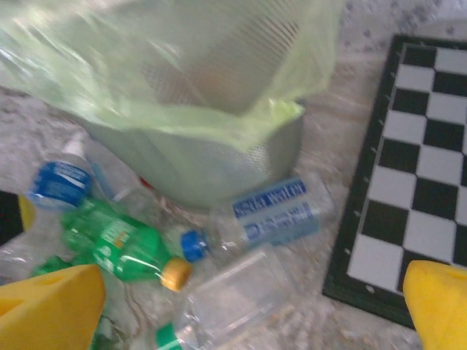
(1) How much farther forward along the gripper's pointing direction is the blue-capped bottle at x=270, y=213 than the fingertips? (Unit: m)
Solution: 0.180
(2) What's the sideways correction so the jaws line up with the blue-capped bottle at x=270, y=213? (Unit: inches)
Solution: right 0.7
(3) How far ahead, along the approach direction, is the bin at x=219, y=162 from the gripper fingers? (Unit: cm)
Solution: 16.7
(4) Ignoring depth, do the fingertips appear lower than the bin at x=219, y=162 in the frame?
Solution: yes
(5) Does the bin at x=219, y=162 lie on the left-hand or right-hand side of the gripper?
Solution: left
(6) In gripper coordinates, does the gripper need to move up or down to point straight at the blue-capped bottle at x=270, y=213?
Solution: down
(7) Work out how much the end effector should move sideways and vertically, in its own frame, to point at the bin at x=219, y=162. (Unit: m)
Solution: left 0.028, down 0.039
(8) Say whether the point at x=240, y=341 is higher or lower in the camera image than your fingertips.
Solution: lower
